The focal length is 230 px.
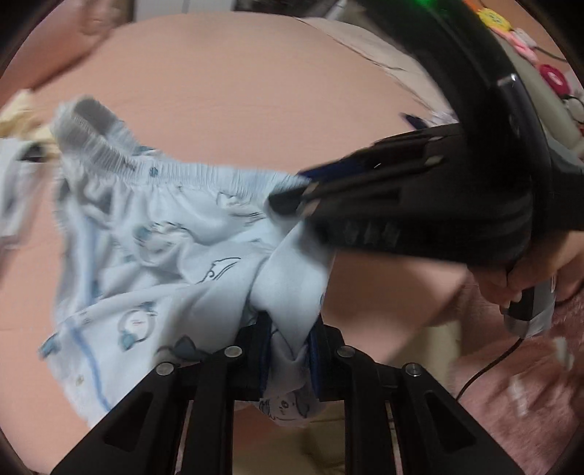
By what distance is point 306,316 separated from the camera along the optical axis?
0.297 feet

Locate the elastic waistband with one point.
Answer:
[204, 173]

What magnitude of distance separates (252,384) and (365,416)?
35 mm

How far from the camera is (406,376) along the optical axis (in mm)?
53

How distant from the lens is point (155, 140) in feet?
0.83

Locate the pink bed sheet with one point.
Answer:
(255,91)

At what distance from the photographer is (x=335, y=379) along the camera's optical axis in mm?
62

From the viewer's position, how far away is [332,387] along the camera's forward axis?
0.06 metres

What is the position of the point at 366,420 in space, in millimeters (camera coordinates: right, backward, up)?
(19, -40, -42)

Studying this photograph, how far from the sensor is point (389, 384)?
0.179 feet

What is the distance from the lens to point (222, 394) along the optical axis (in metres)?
0.05

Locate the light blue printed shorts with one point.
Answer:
(153,249)

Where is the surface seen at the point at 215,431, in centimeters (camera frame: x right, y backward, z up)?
(-1.7, -3.8, -4.4)

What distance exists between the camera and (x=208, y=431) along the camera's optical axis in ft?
0.12
